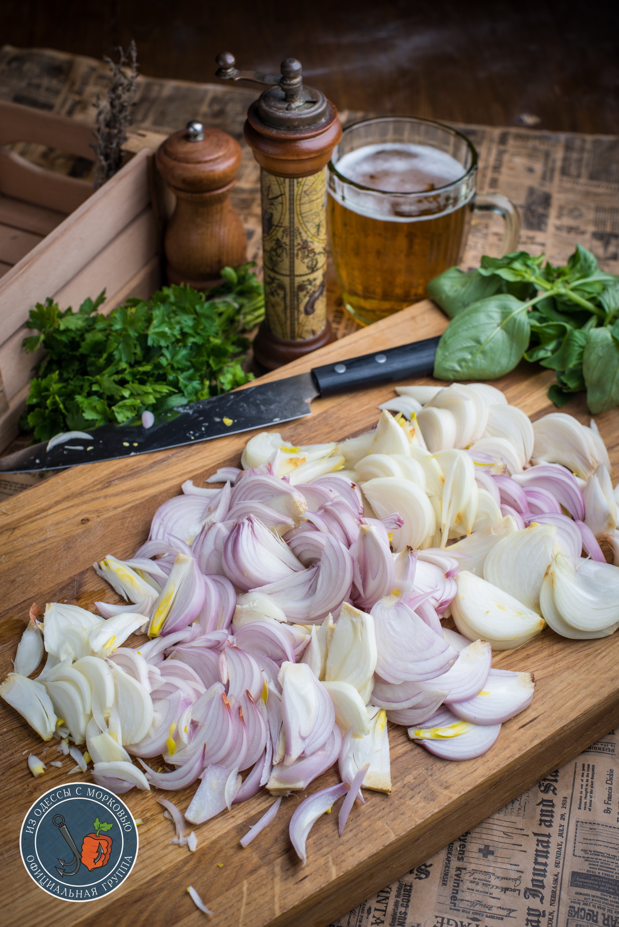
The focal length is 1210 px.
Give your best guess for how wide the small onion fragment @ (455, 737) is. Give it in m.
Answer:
Around 0.023 metres across.
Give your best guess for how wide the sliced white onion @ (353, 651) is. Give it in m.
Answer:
Around 0.026 metres across.
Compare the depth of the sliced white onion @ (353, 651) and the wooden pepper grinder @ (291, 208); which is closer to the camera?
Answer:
That would be the sliced white onion.
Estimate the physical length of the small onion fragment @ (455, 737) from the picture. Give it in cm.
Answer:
close to 4.8 centimetres
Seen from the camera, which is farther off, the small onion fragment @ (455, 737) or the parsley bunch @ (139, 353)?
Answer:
The parsley bunch is deeper.
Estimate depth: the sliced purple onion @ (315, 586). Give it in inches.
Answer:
It's roughly 27.4 inches from the lens.
